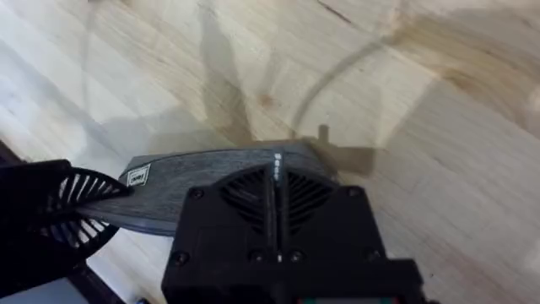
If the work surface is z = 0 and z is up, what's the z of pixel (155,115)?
0 millimeters

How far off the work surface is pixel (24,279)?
142 millimeters

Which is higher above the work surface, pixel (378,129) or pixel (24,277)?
pixel (24,277)

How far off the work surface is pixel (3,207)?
137 millimeters

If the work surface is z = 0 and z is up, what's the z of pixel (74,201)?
97 millimeters

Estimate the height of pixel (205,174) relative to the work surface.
54 millimeters

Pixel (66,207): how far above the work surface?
104 millimeters

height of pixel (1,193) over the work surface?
135 millimeters

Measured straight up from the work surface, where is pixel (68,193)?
100 millimeters

